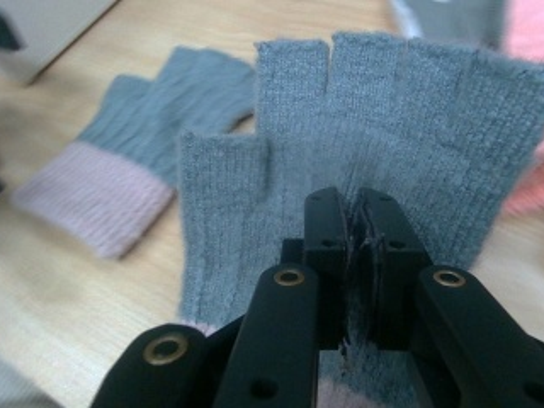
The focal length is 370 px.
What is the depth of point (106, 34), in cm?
30.3
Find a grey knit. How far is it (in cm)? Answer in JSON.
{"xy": [415, 121], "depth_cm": 10.0}
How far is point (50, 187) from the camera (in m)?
0.212
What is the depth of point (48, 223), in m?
0.221
